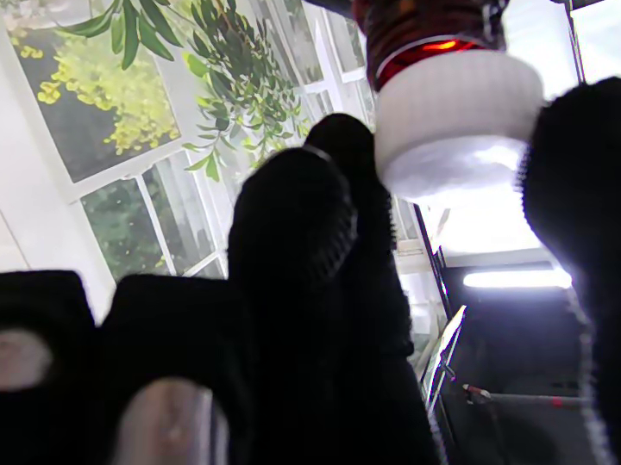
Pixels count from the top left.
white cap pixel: column 452, row 120
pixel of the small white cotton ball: no small white cotton ball in this image
